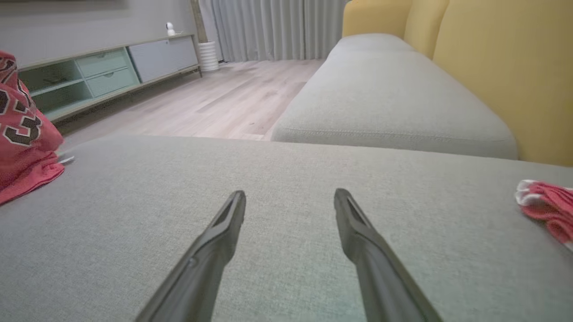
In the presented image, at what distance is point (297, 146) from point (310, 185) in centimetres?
12.6

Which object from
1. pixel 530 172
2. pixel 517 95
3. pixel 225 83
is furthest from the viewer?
pixel 225 83

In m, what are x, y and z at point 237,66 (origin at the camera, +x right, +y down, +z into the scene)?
(-0.748, -1.680, 3.272)

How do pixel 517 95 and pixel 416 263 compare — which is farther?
pixel 517 95

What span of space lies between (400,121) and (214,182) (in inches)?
16.78

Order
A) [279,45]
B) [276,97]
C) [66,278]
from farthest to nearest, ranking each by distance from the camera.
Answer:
[279,45]
[276,97]
[66,278]

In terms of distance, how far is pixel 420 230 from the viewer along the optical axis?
206 millimetres

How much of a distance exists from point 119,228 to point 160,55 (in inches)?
102.96

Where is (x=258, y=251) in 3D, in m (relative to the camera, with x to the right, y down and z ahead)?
(-0.026, 0.066, 0.200)

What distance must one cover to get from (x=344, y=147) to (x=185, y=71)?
110.76 inches

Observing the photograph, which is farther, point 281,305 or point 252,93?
point 252,93

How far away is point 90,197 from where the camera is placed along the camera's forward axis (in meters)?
0.294

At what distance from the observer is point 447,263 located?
0.179 meters

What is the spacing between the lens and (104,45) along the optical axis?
6.307 feet

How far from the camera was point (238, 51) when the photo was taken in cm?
362.1

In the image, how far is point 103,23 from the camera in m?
1.880

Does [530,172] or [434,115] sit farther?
[434,115]

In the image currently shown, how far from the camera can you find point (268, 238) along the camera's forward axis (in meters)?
0.210

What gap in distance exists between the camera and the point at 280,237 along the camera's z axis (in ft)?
0.689

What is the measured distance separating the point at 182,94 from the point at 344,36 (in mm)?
1850

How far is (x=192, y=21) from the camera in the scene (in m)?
2.832

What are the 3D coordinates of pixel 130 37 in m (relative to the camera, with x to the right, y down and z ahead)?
(-1.568, -1.422, 2.130)

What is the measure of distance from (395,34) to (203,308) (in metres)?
2.816
